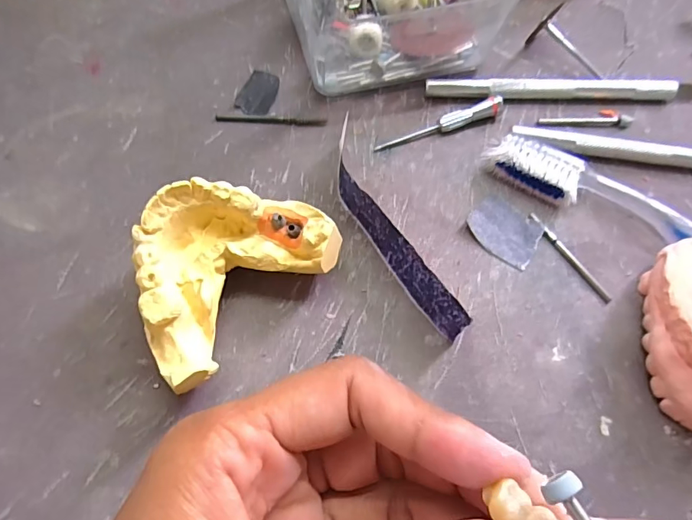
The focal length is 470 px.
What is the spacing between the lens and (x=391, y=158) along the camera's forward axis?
0.203 m

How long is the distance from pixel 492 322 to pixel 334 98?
0.121m

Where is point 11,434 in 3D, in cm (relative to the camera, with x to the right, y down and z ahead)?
(-10.9, 5.7, 15.3)

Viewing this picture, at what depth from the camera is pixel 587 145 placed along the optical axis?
0.201m

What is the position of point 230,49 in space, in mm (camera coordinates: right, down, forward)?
(-56, -101, 226)

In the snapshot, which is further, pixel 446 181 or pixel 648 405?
pixel 446 181

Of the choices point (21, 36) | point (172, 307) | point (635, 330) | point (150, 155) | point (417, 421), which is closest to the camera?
point (417, 421)

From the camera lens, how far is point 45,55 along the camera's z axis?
22.0 centimetres

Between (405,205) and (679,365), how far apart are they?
0.360ft

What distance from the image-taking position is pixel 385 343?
170 millimetres

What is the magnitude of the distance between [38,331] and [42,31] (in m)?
0.152

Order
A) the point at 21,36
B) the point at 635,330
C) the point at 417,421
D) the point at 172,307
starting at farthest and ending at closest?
the point at 21,36, the point at 635,330, the point at 172,307, the point at 417,421

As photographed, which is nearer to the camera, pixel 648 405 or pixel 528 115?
pixel 648 405

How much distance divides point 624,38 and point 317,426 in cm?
24.4

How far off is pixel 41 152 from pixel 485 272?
0.190 meters

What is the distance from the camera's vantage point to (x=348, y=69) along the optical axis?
8.37 inches

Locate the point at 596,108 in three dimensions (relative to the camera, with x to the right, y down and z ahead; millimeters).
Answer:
(116, -70, 218)

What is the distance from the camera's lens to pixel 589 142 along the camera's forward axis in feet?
0.661

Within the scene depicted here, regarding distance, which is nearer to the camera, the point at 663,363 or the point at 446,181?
the point at 663,363

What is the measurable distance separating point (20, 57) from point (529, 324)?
0.254 m

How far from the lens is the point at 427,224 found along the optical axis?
191 millimetres

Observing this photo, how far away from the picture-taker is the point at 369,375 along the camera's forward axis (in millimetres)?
115

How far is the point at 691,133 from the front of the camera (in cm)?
21.4
